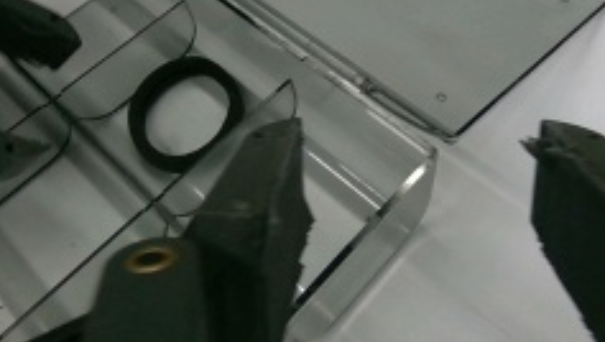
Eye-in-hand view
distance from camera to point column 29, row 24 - 19.4 cm
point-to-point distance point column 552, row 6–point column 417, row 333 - 14.5 cm
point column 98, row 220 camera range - 20.7 cm
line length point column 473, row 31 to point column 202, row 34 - 11.1 cm
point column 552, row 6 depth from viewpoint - 21.8 cm
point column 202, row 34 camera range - 23.1 cm
